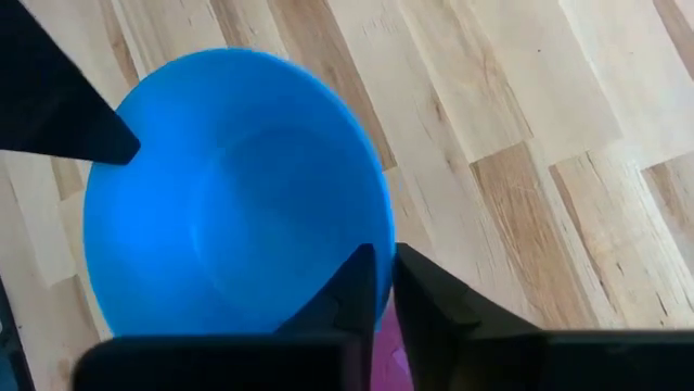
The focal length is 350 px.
Input: What is the depth gap between the gripper fingertips and the blue bowl at <230, 221>, along the approach direction only? Use inches.
Output: Approx. 1.5in.
Input: teleop check: sideways distance from claw to the blue bowl at <230, 221>? Use inches.
Output: Left 2.5in.
